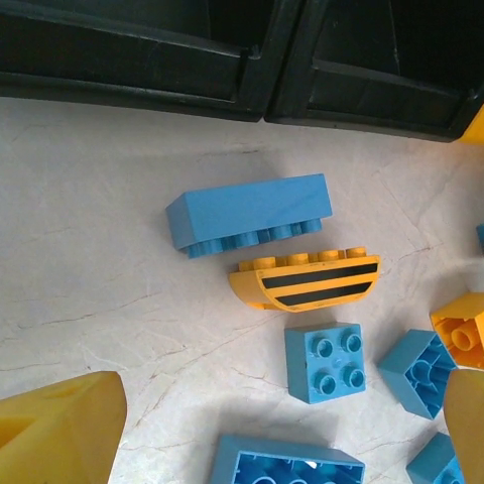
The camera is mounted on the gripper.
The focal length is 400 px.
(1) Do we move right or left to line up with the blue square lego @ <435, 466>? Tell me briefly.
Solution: Looks like right.
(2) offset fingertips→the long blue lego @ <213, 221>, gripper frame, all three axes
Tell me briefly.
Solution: 2.6 centimeters left, 1.5 centimeters up and 6.9 centimeters forward, gripper frame.
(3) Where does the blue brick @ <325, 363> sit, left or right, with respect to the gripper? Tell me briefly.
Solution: Right, judging by the image.
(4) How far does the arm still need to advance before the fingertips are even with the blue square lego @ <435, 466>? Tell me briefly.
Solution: That'd be 6.8 centimeters.
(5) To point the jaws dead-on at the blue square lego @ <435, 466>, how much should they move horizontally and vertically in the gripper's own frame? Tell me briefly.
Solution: Move the gripper 8.2 centimeters right and 12.7 centimeters down.
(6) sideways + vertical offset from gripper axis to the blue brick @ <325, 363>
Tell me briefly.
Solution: Move the gripper 2.0 centimeters right and 5.5 centimeters down.
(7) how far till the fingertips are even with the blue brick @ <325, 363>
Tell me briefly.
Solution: The blue brick @ <325, 363>: 6.9 centimeters.
